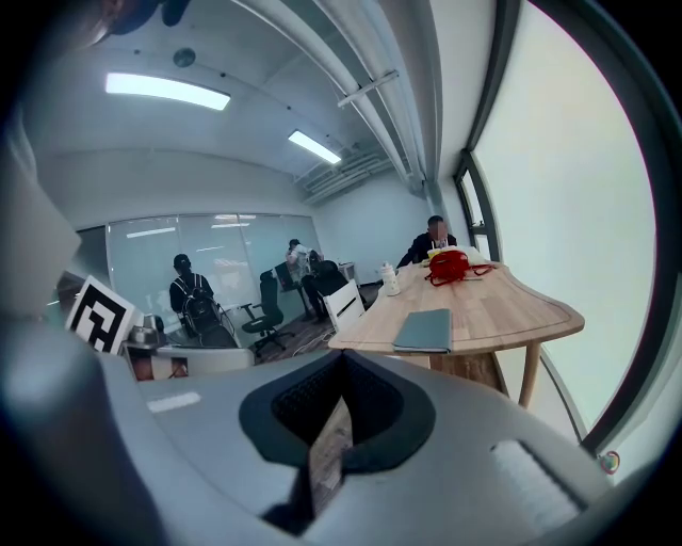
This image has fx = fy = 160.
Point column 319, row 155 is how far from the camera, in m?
Close to 2.39 m.
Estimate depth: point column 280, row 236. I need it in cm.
It's roughly 342 cm from the lens.
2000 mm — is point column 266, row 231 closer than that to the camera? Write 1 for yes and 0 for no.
0
